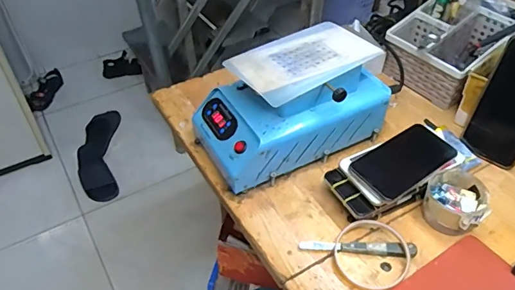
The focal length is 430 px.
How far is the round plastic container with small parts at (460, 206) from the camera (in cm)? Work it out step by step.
Edges: (421, 208), (490, 208)
Real size: about 8.3 cm
Size in pixels = 490 - 421 = 69 px
Depth = focal length * real size / size in pixels = 430 * 8.3 / 69 = 51.7 cm
